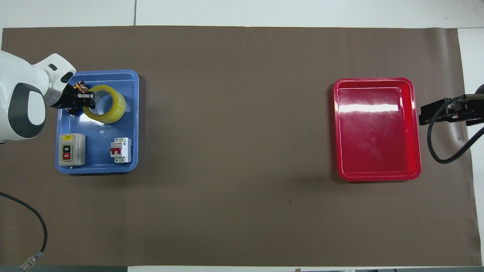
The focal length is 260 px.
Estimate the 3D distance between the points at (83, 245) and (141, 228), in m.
0.189
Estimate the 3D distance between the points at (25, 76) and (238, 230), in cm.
66.6
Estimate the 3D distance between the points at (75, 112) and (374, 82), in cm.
98.2
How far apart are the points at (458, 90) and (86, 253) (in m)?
1.327
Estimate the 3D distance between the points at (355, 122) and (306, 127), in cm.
15.9
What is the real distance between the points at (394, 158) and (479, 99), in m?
0.488
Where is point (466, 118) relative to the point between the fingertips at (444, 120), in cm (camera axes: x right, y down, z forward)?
-2.7, 0.3, -8.3
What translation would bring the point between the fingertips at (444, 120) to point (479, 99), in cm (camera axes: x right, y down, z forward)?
-4.0, -2.4, -11.9
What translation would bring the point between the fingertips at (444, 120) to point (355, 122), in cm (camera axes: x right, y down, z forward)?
-2.7, -1.2, 34.1
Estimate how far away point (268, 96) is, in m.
0.875
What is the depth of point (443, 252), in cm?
81.5
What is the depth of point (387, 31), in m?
0.897
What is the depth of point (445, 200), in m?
0.838
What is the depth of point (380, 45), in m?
0.887
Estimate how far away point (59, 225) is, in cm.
81.7
